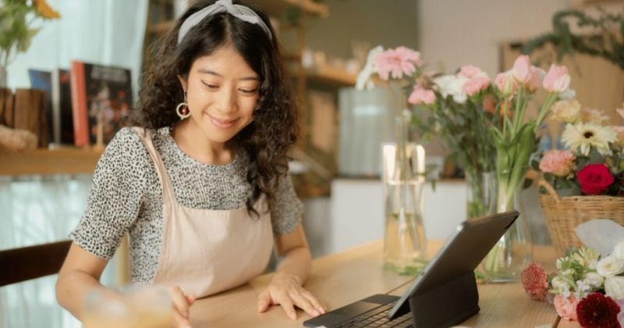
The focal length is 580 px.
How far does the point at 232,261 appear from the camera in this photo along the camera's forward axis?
1196 millimetres

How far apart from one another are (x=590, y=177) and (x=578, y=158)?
87 mm

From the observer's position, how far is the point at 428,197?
2.23m

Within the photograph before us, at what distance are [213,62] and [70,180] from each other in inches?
43.7

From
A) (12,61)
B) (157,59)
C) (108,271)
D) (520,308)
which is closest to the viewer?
(520,308)

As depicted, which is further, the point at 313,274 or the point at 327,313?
the point at 313,274

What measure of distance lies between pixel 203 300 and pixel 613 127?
92 centimetres

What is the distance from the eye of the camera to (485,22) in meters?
4.71

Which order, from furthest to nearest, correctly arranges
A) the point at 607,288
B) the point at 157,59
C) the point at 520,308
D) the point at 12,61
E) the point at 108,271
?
1. the point at 108,271
2. the point at 12,61
3. the point at 157,59
4. the point at 520,308
5. the point at 607,288

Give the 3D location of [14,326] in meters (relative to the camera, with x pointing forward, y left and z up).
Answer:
(1.74, 0.90, -0.49)

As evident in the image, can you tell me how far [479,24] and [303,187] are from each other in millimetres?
2714

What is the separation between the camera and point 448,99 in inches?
53.1

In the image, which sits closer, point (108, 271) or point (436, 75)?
point (436, 75)

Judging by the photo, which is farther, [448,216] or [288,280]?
[448,216]

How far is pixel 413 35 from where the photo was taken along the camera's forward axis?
4844 mm

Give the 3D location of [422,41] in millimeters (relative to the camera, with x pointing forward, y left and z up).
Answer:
(4977, -950, 1051)

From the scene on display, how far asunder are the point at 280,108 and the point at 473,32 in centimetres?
390

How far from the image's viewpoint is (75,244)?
3.43ft

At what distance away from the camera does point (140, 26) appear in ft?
7.04

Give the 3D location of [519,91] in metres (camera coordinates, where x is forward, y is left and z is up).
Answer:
(1.23, -0.44, 0.15)

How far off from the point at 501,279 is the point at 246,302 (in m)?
0.55

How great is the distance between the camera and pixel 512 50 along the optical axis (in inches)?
183

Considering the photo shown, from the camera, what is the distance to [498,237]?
3.29 feet
